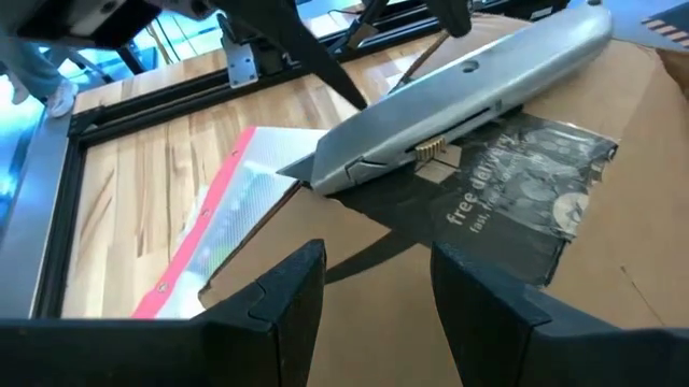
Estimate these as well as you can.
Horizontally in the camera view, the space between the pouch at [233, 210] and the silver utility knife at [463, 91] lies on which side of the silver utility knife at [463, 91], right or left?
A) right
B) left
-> B) left
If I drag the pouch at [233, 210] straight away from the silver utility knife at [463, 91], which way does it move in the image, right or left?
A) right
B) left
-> B) left
